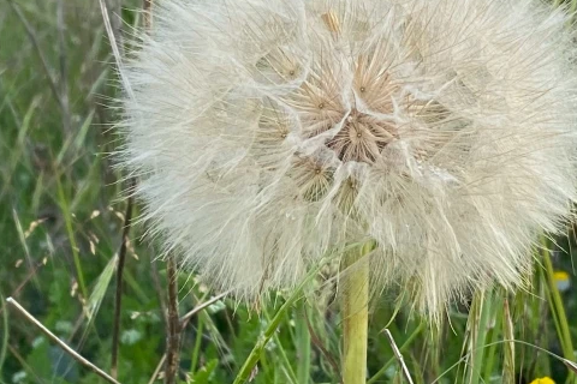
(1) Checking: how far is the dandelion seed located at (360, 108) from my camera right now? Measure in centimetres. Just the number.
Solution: 30.1
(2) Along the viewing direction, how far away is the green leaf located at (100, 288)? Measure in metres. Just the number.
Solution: 0.358
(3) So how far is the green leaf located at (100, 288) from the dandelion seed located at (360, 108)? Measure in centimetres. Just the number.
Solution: 9.6
